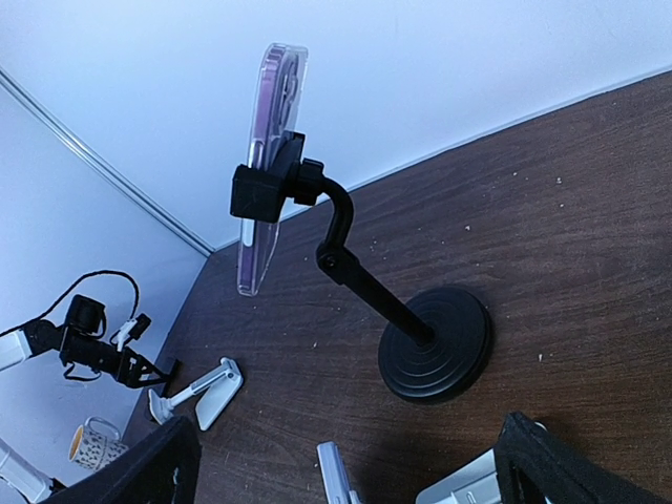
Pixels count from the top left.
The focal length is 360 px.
Input: What advance is still needed to bring the fingertips level with the tall stand at [431, 347]? Answer in millimetres.
Output: Estimated 170 mm.
Input: After going 60 mm forward, am I still short of the clamped phone at [269, 110]? Answer yes or no.
Output: Yes.
Input: need to line the fingers up with the tall stand at [431, 347], which way, left or right?
Output: My answer: right.
Input: My fingers vs the clamped phone at [269, 110]: how far apart, left to right? Answer in millimetres.
Output: Close to 36 mm to the left.
Input: in gripper frame, up/down to the clamped phone at [269, 110]? Answer in millimetres.
Output: Looks like 84 mm up.
